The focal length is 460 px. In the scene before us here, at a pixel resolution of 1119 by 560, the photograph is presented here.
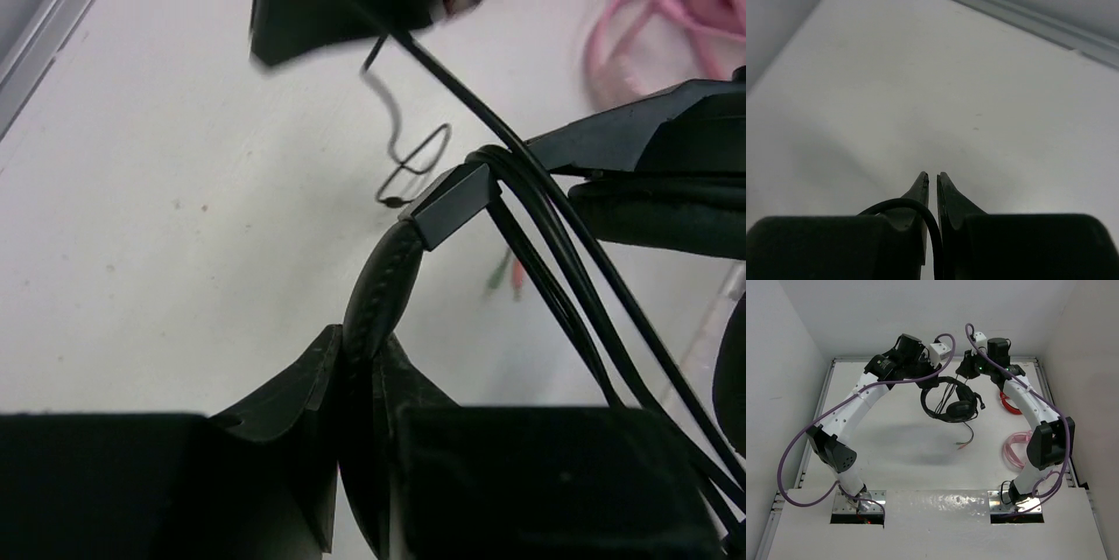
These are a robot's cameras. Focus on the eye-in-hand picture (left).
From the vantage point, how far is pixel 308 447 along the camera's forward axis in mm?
79

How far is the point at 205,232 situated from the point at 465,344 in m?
0.275

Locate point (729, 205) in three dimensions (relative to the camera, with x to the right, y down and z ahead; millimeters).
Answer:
(96, -20, 120)

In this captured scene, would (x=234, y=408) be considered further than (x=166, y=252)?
No

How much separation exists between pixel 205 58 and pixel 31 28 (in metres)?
0.189

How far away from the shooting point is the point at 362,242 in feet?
1.466

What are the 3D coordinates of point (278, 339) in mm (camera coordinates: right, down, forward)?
(-90, 56, 439)

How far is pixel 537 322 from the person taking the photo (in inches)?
17.53

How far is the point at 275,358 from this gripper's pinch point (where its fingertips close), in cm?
30.7

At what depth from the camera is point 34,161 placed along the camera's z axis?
44.3 cm

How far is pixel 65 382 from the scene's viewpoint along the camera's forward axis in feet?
1.409

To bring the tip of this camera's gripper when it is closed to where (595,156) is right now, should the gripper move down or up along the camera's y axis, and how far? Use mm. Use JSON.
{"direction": "up", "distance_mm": 51}

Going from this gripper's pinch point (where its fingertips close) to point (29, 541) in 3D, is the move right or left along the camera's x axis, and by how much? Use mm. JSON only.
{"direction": "left", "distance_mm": 16}

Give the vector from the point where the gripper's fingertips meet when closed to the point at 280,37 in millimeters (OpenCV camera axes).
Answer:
(-31, -115, 36)

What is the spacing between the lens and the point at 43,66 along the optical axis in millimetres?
458

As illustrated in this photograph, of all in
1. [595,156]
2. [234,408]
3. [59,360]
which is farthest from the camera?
[59,360]

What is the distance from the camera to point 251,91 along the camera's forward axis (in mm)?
453

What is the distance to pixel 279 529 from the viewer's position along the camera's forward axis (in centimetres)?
6.5

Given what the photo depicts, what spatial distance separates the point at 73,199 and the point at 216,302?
0.569 feet

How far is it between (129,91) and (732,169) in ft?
1.633

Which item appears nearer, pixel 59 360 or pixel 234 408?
pixel 234 408

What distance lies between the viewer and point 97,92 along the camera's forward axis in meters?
0.449

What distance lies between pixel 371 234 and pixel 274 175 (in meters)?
0.112

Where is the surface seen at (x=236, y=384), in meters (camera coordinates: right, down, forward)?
(-0.129, 0.100, 0.435)

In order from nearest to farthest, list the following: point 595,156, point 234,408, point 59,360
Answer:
point 234,408 < point 595,156 < point 59,360

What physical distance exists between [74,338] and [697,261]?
0.621 metres
